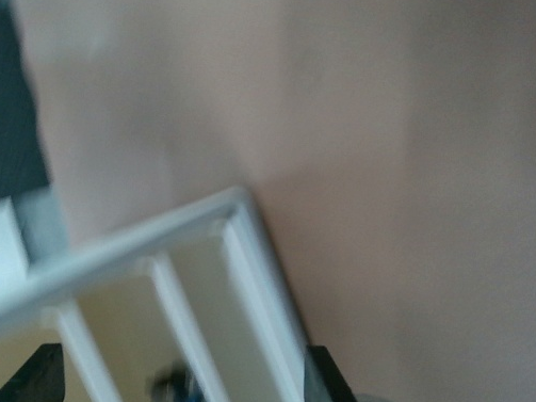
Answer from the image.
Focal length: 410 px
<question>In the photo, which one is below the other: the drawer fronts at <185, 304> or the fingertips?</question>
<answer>The fingertips.</answer>
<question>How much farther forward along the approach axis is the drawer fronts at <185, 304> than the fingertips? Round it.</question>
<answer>Around 5 inches.</answer>
